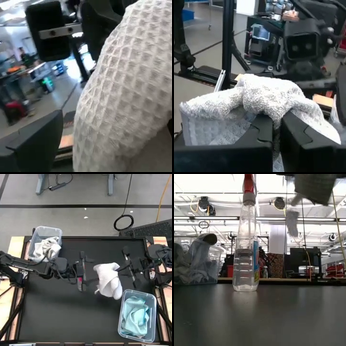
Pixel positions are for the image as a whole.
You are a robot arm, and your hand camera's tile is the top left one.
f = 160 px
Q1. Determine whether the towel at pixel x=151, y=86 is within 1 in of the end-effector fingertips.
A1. no

